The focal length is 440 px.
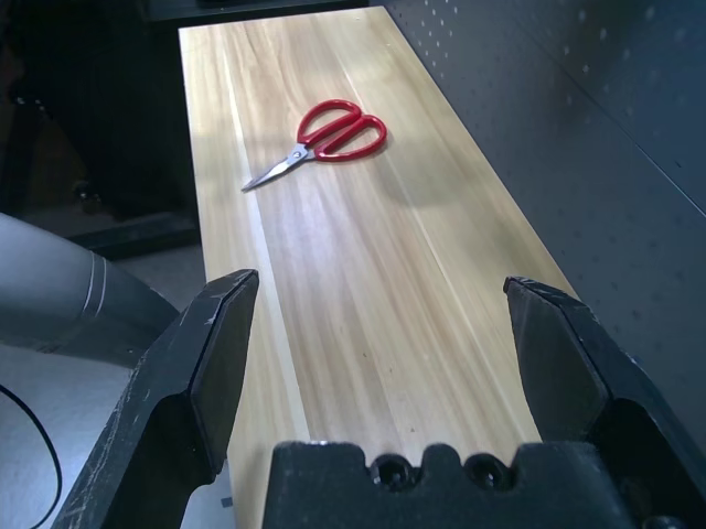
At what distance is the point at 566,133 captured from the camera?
330mm

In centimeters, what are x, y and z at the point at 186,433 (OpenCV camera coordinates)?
(-3.0, 3.3, 8.3)

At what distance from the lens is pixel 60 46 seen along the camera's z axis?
745 mm

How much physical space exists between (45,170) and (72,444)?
0.76 m

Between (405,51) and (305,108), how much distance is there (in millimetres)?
177

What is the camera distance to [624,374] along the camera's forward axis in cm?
8.0

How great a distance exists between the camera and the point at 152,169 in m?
1.02

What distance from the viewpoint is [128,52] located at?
67.6 centimetres

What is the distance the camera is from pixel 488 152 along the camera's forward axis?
0.44 m

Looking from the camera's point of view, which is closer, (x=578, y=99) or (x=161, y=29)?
(x=578, y=99)

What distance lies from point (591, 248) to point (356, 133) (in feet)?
0.84

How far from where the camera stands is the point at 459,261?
37.4cm

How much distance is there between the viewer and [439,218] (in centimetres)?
40.2

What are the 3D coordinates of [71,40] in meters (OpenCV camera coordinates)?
(-0.464, -0.380, 0.737)

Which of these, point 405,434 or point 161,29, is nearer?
point 405,434

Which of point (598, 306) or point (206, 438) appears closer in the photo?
point (206, 438)

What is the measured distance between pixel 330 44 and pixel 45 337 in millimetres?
470

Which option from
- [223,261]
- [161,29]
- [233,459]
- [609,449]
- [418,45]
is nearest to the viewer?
[609,449]

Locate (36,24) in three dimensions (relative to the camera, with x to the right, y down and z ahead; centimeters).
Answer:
(-50.1, -39.0, 71.0)

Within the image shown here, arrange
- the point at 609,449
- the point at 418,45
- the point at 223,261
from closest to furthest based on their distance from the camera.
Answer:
the point at 609,449 → the point at 223,261 → the point at 418,45

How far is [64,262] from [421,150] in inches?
13.90

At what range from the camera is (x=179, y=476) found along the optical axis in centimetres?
8.3

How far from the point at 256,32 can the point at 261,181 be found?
0.944 feet
